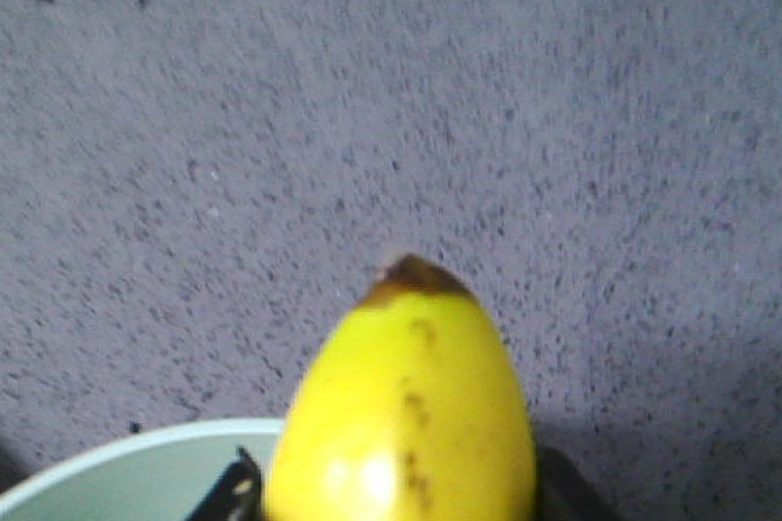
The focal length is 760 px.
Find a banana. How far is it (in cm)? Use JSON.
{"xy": [397, 507], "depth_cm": 8.8}
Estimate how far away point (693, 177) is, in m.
0.268
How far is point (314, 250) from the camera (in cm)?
28.7
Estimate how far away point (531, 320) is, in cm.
25.6
